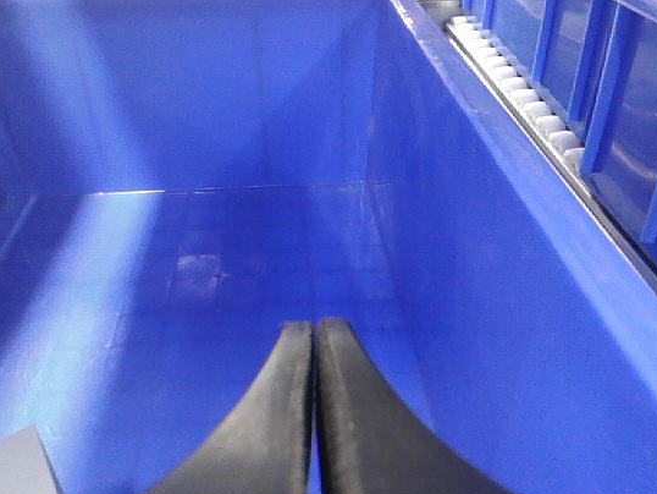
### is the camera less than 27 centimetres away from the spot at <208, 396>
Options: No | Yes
No

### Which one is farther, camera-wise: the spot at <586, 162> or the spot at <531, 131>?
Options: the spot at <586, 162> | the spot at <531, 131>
the spot at <531, 131>

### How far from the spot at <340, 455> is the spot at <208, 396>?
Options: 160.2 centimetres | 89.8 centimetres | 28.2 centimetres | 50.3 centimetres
28.2 centimetres

